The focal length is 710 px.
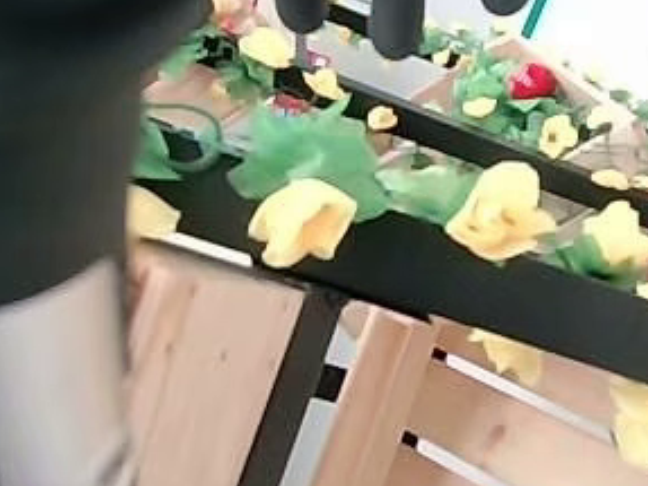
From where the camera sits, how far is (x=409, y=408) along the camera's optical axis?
1.966ft

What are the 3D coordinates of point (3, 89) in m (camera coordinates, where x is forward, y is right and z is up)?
(0.051, -0.024, 0.011)

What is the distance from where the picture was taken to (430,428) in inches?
23.36

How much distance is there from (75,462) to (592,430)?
0.522 metres

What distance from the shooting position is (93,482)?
0.264 feet

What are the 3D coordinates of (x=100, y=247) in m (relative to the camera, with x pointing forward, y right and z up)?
(0.067, -0.021, 0.000)

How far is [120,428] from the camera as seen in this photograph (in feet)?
0.267

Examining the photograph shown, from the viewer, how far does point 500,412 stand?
57.1 cm

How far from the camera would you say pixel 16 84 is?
0.052m

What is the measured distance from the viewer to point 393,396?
571 mm

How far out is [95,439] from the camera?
3.06 inches

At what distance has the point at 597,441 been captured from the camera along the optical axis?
0.532 metres

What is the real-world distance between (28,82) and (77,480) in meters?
0.046

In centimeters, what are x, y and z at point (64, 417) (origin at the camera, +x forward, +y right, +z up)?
(7.3, -2.6, -1.8)
